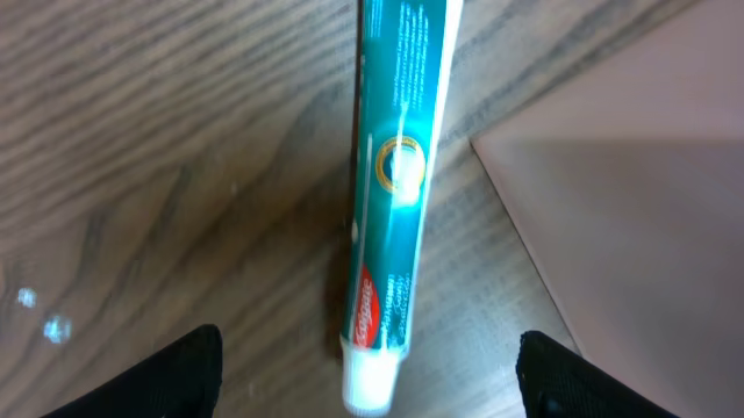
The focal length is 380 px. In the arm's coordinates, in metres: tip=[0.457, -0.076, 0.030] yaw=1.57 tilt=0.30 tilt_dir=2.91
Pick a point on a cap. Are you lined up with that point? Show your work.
Cap: at (370, 366)
Where the gripper would land: (366, 311)
Offset right in the image ≈ 0.001 m
Offset up in the image ≈ -0.019 m
Image right, in the arm's axes = (cos(yaw), sin(yaw)) = (cos(1.57), sin(1.57)) = (0.001, 1.000)
Image up, in the arm's axes = (-sin(yaw), cos(yaw)) = (-1.000, 0.001)
Move = offset right × image right + offset up × image up = 0.001 × (0.001, 1.000) + (-0.019) × (-1.000, 0.001) = (0.019, 0.001) m
Goal = tip + move = (0.457, -0.076) + (0.019, 0.001) = (0.476, -0.075) m
Distance to move = √(0.019² + 0.001²) = 0.019 m
Lined up (within 0.02 m)? 0.019 < 0.02, so yes
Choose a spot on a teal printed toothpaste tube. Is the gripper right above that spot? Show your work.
Teal printed toothpaste tube: at (409, 27)
Where the gripper would land: (366, 311)
Offset right in the image ≈ 0.011 m
Offset up in the image ≈ 0.081 m
Image right, in the arm's axes = (cos(yaw), sin(yaw)) = (cos(1.57), sin(1.57)) = (0.001, 1.000)
Image up, in the arm's axes = (-sin(yaw), cos(yaw)) = (-1.000, 0.001)
Move = offset right × image right + offset up × image up = 0.011 × (0.001, 1.000) + 0.081 × (-1.000, 0.001) = (-0.081, 0.011) m
Goal = tip + move = (0.457, -0.076) + (-0.081, 0.011) = (0.376, -0.065) m
Distance to move = √((-0.081)² + 0.011²) = 0.082 m
Lined up (within 0.02 m)? 0.082 ≥ 0.02, so no
